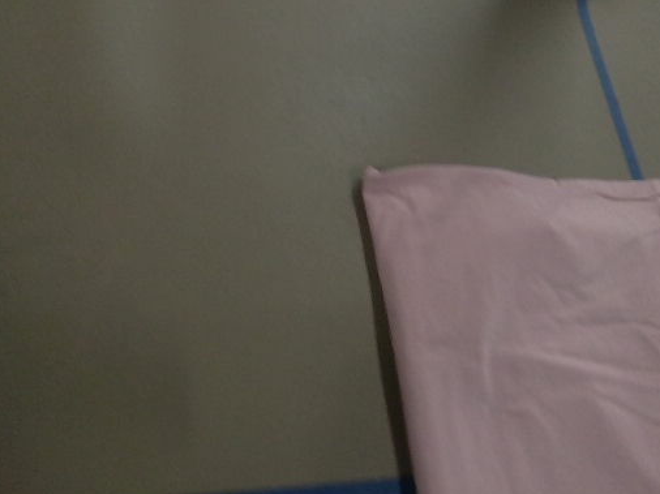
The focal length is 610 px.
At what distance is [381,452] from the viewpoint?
0.274 meters

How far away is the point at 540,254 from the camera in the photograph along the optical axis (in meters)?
0.348

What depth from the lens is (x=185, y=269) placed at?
11.03 inches

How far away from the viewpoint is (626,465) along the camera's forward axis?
1.013 ft

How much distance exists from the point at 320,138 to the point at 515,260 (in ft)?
0.422

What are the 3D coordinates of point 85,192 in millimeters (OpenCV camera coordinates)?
(-113, -25, 280)

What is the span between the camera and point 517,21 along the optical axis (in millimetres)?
426

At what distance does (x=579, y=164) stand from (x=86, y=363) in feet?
1.019

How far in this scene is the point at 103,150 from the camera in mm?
291

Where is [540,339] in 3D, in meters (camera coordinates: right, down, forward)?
(0.112, 0.049, 0.324)

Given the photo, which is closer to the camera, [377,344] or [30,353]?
[30,353]

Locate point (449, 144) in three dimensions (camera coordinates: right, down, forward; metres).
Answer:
(0.071, -0.061, 0.361)

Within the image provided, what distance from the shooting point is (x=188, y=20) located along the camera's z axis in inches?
13.35

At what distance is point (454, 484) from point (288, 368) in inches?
3.60

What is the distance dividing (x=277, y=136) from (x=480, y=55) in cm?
16.3

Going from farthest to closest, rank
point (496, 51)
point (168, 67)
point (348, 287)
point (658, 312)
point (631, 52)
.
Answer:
1. point (631, 52)
2. point (496, 51)
3. point (658, 312)
4. point (168, 67)
5. point (348, 287)

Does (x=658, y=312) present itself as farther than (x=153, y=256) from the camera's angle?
Yes

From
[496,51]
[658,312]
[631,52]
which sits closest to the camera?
[658,312]

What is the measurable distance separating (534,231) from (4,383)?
0.918 feet

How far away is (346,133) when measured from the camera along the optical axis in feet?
1.115

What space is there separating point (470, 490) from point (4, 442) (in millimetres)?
197

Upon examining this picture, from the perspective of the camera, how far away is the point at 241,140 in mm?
318

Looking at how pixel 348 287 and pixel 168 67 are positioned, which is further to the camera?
pixel 168 67
